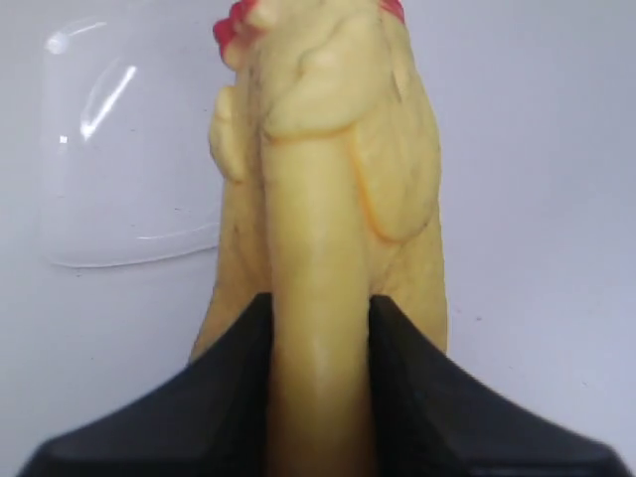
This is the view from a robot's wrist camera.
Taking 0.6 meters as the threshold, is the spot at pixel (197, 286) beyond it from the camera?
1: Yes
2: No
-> 2
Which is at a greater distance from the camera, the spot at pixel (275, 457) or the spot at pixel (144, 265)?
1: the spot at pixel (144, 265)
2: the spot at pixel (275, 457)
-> 1
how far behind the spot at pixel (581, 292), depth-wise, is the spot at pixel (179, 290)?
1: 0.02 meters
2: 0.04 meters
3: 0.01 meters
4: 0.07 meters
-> 4
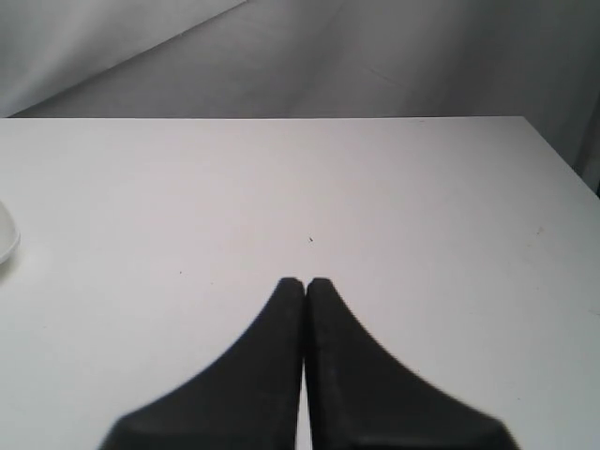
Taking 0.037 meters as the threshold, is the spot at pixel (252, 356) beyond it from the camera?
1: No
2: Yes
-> 2
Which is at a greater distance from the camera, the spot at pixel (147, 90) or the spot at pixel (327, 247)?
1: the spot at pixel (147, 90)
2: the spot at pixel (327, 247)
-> 1
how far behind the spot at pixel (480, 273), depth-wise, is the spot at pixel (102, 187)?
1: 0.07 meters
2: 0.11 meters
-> 2
